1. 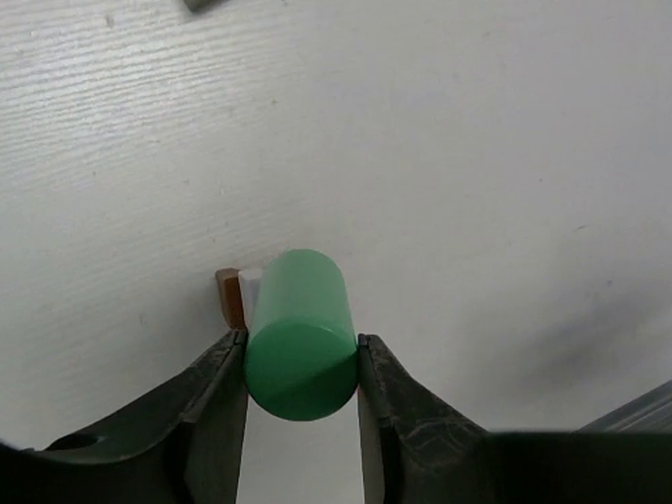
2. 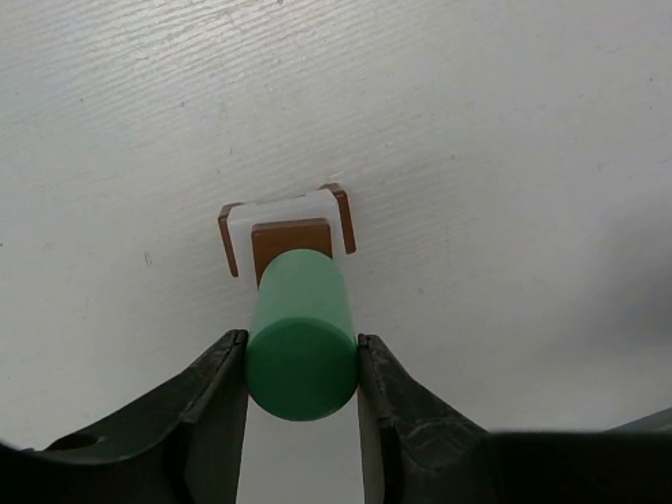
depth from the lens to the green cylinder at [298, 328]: 0.131 m
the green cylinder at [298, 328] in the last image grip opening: 0.026 m
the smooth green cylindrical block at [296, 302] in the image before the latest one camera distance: 0.138 m
